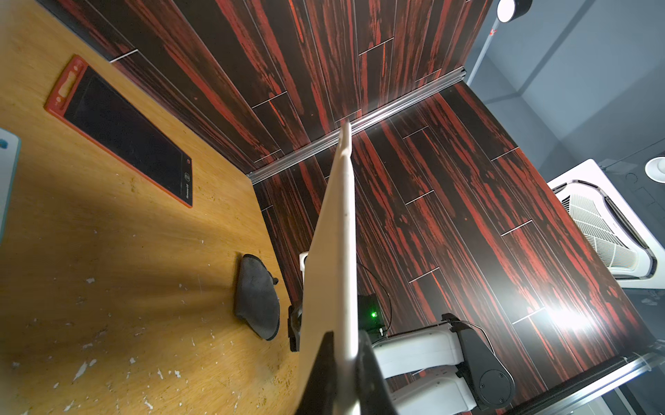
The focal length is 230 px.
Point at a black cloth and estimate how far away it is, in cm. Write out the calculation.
Pixel: (257, 296)
Endpoints: (256, 333), (258, 258)
Size in pixels = √((258 − 256)² + (333 − 258)²) = 75 px
Actual size ≈ 15.8 cm
Depth = focal length × actual size ÷ size in pixels = 230 × 15.8 ÷ 75 = 48.5 cm
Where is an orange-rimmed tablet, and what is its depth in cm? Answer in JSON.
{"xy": [122, 132], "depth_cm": 37.1}
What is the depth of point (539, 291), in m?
0.695
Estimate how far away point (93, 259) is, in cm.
25.7
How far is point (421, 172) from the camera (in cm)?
84.5
